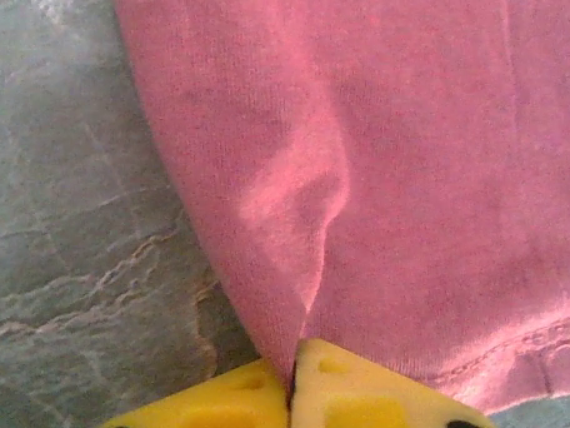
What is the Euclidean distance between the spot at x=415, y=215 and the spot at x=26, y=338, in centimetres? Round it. 8 centimetres
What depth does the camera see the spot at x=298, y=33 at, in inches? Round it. 3 inches
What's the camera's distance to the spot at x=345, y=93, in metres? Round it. 0.09 metres
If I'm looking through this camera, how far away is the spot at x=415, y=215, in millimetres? 102 millimetres
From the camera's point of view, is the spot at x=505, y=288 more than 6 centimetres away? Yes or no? yes
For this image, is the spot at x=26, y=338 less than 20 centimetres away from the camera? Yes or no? yes
